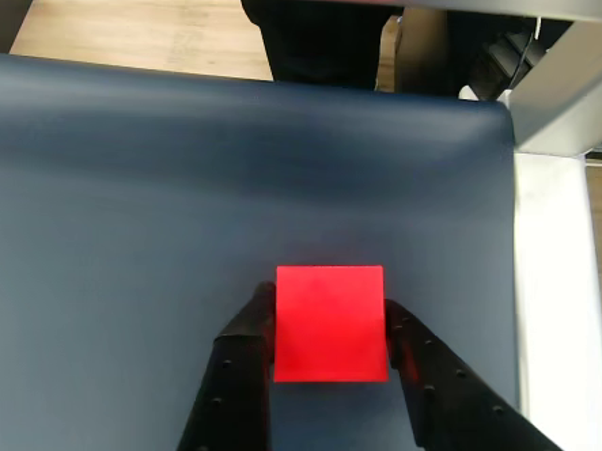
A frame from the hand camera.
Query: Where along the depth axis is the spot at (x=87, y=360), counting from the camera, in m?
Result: Around 0.158 metres.
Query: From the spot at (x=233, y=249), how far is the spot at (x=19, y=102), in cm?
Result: Around 13.6 centimetres, point to point.
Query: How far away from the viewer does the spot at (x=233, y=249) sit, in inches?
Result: That's 6.4 inches.
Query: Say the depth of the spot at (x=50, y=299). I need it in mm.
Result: Its depth is about 162 millimetres.
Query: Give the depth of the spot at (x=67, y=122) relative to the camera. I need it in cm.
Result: I'd estimate 17.3 centimetres.
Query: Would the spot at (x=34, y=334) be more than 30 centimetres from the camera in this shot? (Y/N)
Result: N
